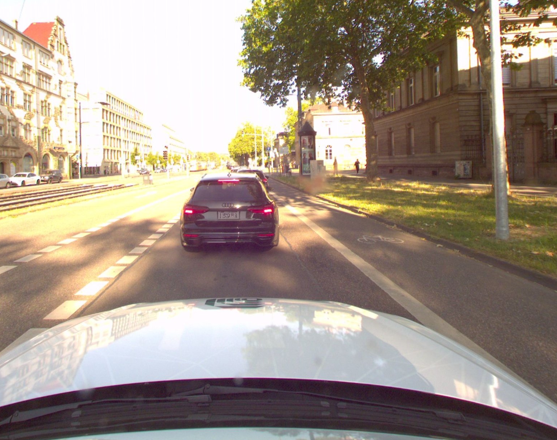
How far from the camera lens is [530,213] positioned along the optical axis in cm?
893

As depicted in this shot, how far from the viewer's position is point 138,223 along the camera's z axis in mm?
9311

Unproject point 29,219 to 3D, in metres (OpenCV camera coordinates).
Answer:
(-7.46, 0.03, 9.62)

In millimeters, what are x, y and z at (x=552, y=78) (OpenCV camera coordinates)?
(16508, -8728, 22962)

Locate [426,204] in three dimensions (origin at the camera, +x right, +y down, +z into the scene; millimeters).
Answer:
(4341, -538, 11373)

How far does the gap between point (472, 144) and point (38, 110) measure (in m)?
48.2

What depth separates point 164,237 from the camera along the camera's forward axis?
7596mm

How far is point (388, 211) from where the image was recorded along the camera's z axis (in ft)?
35.1

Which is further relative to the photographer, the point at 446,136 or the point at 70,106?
the point at 70,106

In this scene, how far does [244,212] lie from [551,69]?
25710mm

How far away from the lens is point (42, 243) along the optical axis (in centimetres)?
675

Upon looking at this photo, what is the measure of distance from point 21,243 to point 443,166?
24.7 meters

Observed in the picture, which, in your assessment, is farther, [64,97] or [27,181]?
[64,97]

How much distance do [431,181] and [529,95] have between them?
8.29 m

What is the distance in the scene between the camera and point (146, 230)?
8.46 metres

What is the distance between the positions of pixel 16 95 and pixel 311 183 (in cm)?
3755

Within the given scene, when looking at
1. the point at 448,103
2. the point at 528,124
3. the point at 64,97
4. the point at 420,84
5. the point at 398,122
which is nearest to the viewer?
the point at 528,124

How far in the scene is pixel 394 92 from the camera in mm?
31118

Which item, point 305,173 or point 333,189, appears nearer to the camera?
point 333,189

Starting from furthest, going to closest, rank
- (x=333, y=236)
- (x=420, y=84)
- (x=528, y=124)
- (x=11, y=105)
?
1. (x=11, y=105)
2. (x=420, y=84)
3. (x=528, y=124)
4. (x=333, y=236)

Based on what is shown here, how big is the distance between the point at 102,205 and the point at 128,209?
1848mm

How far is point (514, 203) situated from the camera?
10851mm

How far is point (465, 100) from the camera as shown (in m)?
22.4
